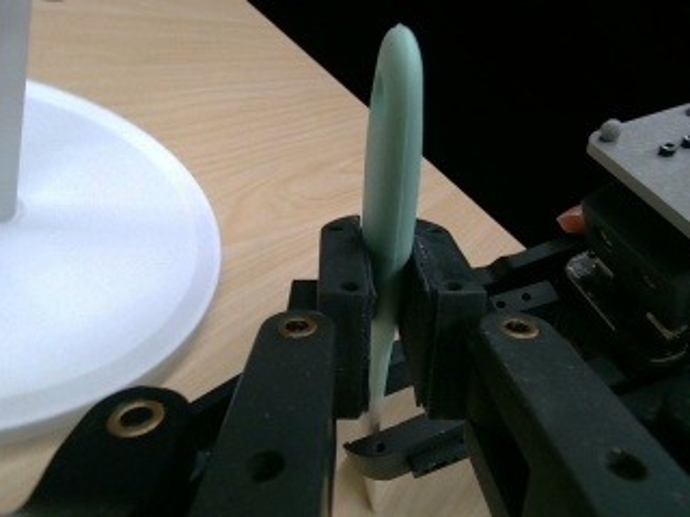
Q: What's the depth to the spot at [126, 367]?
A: 19.1 cm
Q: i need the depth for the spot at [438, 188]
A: 47.4 cm
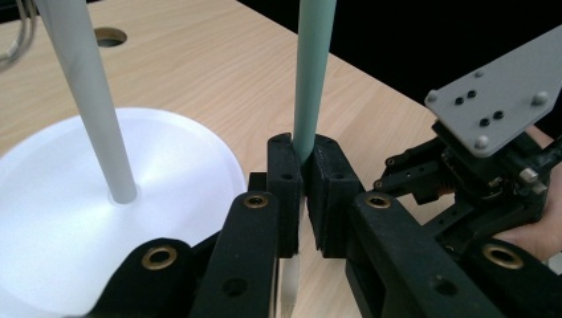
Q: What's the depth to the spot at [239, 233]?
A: 6.4 cm
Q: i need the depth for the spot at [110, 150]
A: 19.3 cm
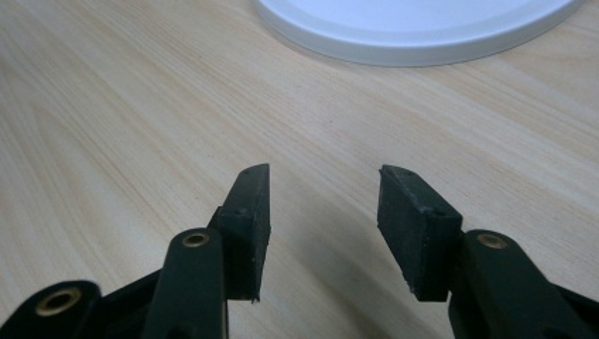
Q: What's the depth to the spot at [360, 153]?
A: 13.5 cm
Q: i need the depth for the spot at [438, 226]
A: 6.8 cm
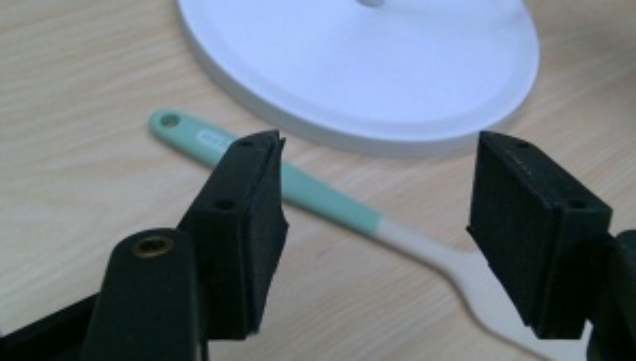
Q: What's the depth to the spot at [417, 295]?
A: 18.4 cm
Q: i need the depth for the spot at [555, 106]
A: 26.0 cm
